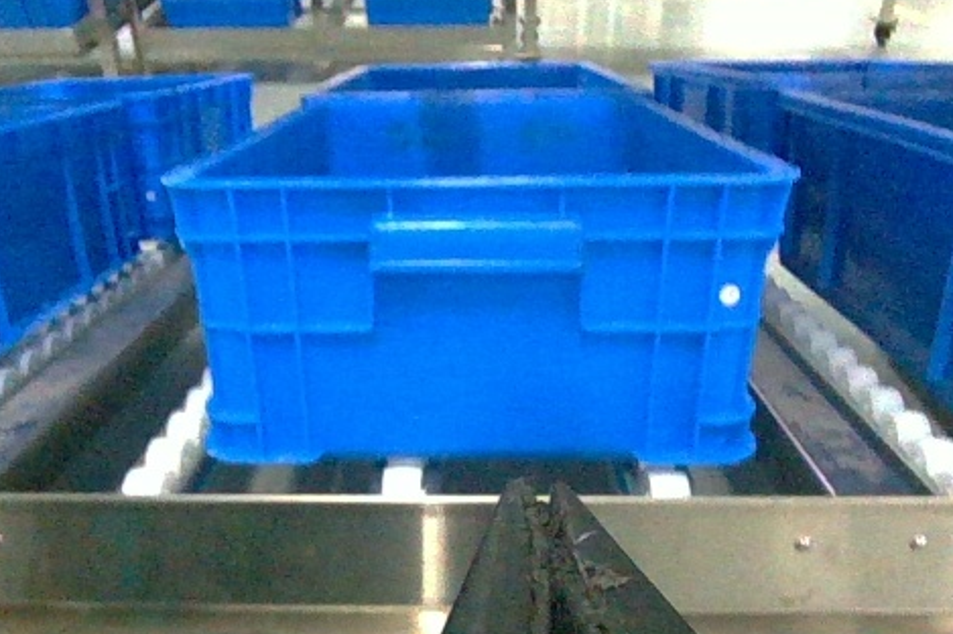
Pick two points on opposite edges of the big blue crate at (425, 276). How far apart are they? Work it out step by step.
Physical span ≈ 29.0 cm
Edge pixels: (197, 275), (762, 279)
Apparent span = sqrt((762 - 197)^2 + (279 - 275)^2) = 565 px
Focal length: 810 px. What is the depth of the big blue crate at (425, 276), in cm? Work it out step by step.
Distance = focal length * physical span / apparent span = 810 * 29.0 / 565 = 41.6 cm
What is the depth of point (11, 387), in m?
0.62
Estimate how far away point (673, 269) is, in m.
0.40
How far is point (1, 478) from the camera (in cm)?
45.2
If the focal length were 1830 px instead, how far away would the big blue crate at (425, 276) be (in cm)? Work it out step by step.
Distance = focal length * physical span / apparent span = 1830 * 29.0 / 565 = 93.9 cm
